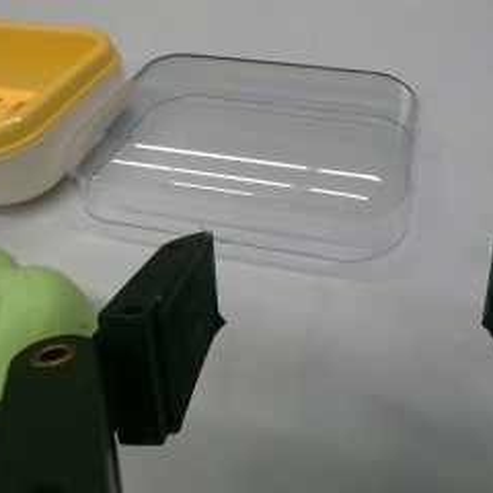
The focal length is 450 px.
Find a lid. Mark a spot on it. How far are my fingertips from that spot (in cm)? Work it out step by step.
Where the fingertips would meet: pixel (348, 272), depth ≈ 11.2 cm
Lid: pixel (255, 148), depth ≈ 19.9 cm
Ahead = object depth − fingertip depth = 19.9 − 11.2 = 8.7 cm
Right of the fingertips ≈ -3.5 cm
Down from the fingertips ≈ -5.0 cm
Total distance = √(ahead² + right² + down²) = √(8.7² + (-3.5)² + (-5.0)²) = 10.6 cm
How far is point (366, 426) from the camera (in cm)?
11.9
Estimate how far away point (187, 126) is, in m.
0.211
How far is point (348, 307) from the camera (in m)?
0.145
